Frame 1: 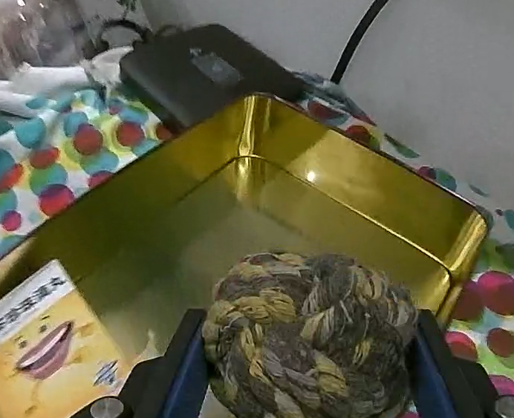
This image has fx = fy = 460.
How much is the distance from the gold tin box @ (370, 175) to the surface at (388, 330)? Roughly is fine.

About 160 millimeters

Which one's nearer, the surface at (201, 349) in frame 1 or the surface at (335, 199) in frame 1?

The surface at (201, 349) in frame 1

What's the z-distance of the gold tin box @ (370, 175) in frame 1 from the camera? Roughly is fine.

About 247 millimeters

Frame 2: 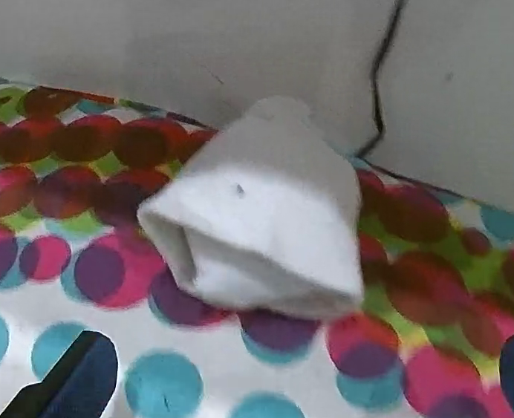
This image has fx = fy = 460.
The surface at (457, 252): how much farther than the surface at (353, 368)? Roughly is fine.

About 34 millimeters

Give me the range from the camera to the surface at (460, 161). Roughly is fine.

About 191 millimeters

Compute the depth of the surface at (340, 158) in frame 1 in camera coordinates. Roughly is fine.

About 253 millimeters

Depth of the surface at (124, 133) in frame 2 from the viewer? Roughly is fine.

About 207 millimeters

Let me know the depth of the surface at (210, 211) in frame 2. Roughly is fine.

About 125 millimeters

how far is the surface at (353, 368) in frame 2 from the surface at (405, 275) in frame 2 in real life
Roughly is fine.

About 45 millimeters

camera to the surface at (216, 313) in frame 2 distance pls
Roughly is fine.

About 152 millimeters

